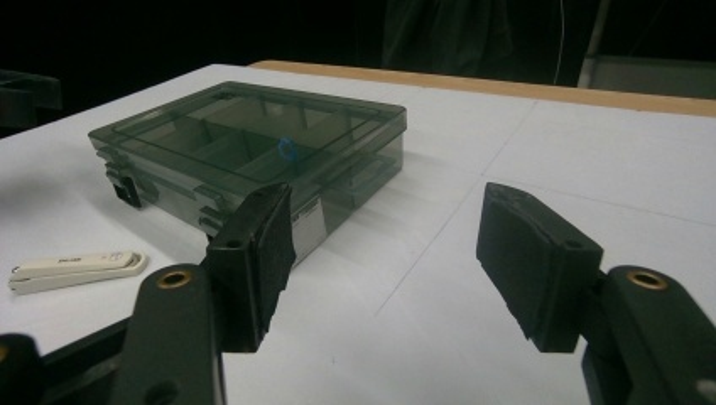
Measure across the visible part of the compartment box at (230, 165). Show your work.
Physical size ≈ 20.9 cm
Endpoints: (93, 145), (379, 188)
Size in pixels = √((379 − 93)² + (188 − 145)²) = 289 px
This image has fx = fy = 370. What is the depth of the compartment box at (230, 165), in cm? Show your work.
Distance = focal length × physical size / size in pixels = 370 × 20.9 / 289 = 26.8 cm
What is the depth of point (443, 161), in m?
0.276
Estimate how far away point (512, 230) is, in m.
0.083
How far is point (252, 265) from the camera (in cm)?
7.2
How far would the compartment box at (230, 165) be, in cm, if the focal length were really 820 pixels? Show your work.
Distance = focal length × physical size / size in pixels = 820 × 20.9 / 289 = 59.3 cm
